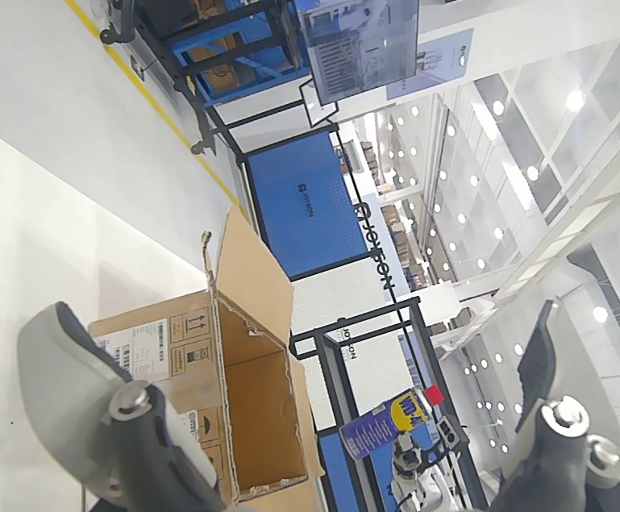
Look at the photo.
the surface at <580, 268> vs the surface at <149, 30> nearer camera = the surface at <149, 30>
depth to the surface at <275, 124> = 14 ft
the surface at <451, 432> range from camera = 2 ft
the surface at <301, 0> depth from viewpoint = 8 ft
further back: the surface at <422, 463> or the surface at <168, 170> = the surface at <168, 170>
